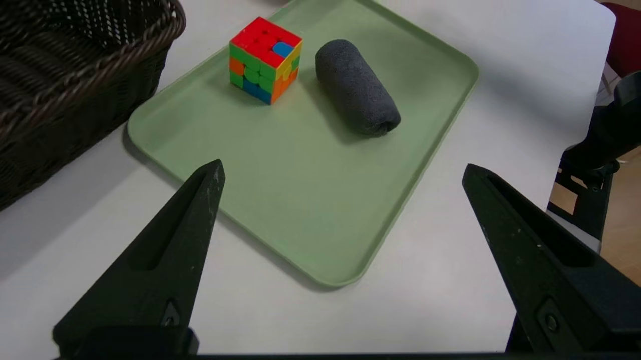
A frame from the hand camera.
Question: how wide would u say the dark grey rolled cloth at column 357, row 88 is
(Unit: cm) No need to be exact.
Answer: About 6 centimetres, judging by the image.

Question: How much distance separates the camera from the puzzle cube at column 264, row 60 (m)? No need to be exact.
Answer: Close to 0.31 metres.

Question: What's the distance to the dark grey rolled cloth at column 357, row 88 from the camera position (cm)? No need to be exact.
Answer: It's roughly 33 centimetres from the lens.

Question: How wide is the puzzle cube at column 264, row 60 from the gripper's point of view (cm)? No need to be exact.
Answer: The puzzle cube at column 264, row 60: about 8 centimetres.

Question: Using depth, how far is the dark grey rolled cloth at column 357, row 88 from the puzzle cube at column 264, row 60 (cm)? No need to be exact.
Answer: About 10 centimetres, straight-line.

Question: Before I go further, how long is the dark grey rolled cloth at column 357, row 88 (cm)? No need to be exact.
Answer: It's about 12 centimetres long.

